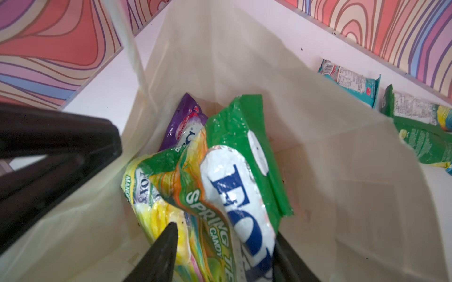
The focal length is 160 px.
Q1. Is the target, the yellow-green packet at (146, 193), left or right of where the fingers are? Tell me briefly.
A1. The answer is left.

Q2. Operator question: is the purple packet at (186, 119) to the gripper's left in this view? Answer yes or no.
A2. Yes

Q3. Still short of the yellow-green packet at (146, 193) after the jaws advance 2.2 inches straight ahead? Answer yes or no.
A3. No

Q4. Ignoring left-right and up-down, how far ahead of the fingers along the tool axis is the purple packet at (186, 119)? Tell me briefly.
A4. Roughly 3.5 inches.

